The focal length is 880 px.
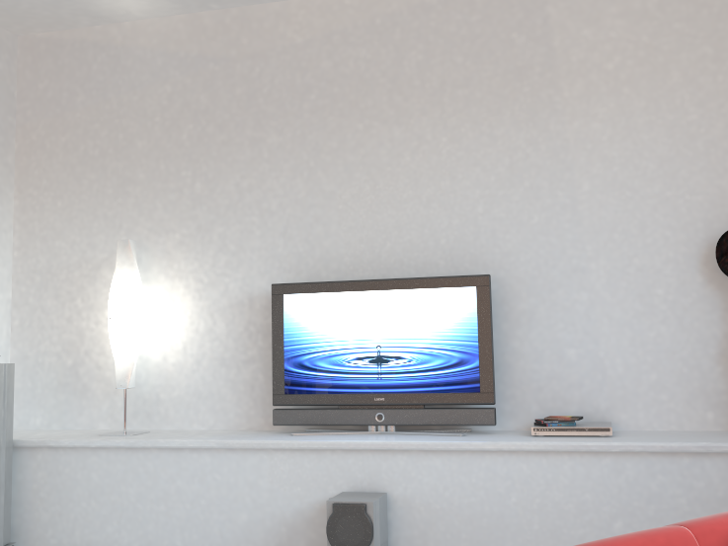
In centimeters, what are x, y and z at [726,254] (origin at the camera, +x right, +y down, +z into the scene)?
(200, -10, 484)

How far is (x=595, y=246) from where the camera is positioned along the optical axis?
5206mm

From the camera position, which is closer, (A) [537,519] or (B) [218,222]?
(A) [537,519]

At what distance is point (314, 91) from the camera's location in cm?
575

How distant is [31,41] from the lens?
20.9 ft

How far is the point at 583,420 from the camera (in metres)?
5.15

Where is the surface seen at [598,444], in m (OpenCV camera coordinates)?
(1.19, 0.88, 4.49)

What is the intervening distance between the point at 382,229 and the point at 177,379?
170 cm

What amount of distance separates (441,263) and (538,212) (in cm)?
67

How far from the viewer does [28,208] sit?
6.26 meters

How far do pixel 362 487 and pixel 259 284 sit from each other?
1.57 m

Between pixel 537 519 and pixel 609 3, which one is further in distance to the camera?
pixel 609 3

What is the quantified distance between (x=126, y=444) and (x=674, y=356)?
322 cm

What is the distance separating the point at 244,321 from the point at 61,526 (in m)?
1.65

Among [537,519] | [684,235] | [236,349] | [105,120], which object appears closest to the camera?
[537,519]

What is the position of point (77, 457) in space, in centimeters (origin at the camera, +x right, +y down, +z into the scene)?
(-173, 111, 532)

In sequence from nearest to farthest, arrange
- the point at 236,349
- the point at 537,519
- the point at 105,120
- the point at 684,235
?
the point at 537,519 < the point at 684,235 < the point at 236,349 < the point at 105,120

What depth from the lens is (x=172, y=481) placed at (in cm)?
515

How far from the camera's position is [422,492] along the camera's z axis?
476cm

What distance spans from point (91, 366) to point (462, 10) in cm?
344

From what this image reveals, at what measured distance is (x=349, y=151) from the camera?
5660mm

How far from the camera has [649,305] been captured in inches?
201

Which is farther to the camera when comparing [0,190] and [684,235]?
[0,190]
